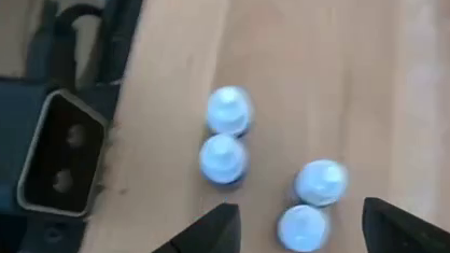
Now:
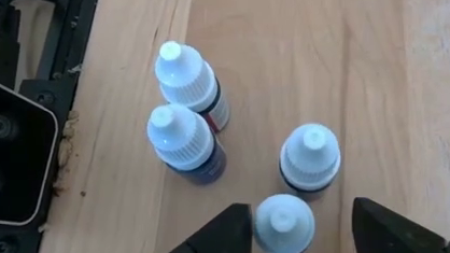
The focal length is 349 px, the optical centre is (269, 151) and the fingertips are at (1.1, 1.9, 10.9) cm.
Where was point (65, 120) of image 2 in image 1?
[109, 128]
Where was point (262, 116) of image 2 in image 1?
[277, 138]
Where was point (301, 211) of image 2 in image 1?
[316, 219]
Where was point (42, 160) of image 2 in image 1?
[94, 163]
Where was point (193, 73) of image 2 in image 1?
[240, 112]
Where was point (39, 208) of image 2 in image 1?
[88, 202]
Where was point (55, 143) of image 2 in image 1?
[103, 148]
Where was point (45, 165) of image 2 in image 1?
[95, 167]
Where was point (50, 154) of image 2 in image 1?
[98, 157]
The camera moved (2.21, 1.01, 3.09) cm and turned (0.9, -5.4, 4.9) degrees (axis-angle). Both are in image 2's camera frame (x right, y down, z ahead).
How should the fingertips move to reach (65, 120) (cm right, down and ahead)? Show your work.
Match in image 1: (109, 128)
Lens distortion: small
With the camera's turn undone = (109, 128) rotated by (-0.9, 5.4, -4.9) degrees = (146, 146)
Disparity in x = 146 - 65 = 81 px
Pixels from centre = 146 - 269 = -123 px
Depth = (focal length * move right - pixels from centre * move ahead) / disparity = (349 * 2.21 - (-123) * 3.09) / 81 = (771.29 - (-380.07)) / 81 = 1151.36 / 81 = 14.2 cm
Right of the camera = (x - centre x) * depth / focal length = (65 - 269) * 14.2 / 349 = -8.3 cm
Down from the camera = (y - centre y) * depth / focal length = (120 - 151) * 14.2 / 349 = -1.3 cm
Offset = (right, down, depth) - fingertips = (-8.3, -1.3, 14.2) - (1.1, 1.9, 10.9) = (-9.4, -3.2, 3.3) cm
Would closing now pinch that exact spot? no
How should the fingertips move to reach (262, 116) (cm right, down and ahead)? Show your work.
Match in image 1: (277, 138)
Lens distortion: small
With the camera's turn undone = (277, 138) rotated by (-0.9, 5.4, -4.9) degrees = (309, 141)
Disparity in x = 309 - 262 = 47 px
Pixels from centre = 309 - 269 = 40 px
Depth = (focal length * move right - pixels from centre * move ahead) / disparity = (349 * 2.21 - 40 * 3.09) / 47 = (771.29 - 123.6) / 47 = 647.69 / 47 = 13.8 cm
Right of the camera = (x - centre x) * depth / focal length = (262 - 269) * 13.8 / 349 = -0.3 cm
Down from the camera = (y - centre y) * depth / focal length = (116 - 151) * 13.8 / 349 = -1.4 cm
Offset = (right, down, depth) - fingertips = (-0.3, -1.4, 13.8) - (1.1, 1.9, 10.9) = (-1.4, -3.3, 2.9) cm
Would closing now pinch that exact spot? no
